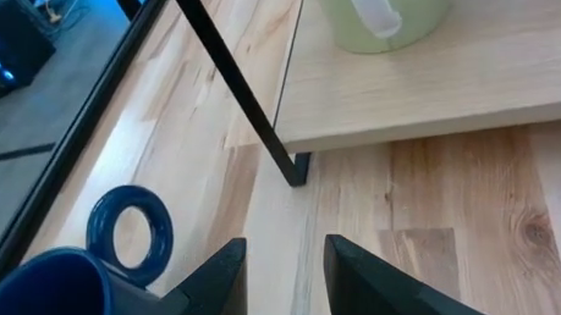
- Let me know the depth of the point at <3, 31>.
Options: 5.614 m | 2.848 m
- 2.848 m
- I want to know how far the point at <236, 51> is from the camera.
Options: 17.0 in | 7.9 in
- 17.0 in
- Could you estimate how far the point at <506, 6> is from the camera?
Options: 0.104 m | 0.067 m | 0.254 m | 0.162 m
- 0.254 m
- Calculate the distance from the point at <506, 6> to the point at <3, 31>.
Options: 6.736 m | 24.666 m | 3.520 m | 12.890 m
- 3.520 m
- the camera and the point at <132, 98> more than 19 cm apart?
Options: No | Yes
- Yes
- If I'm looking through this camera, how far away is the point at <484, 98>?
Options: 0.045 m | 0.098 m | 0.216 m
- 0.216 m
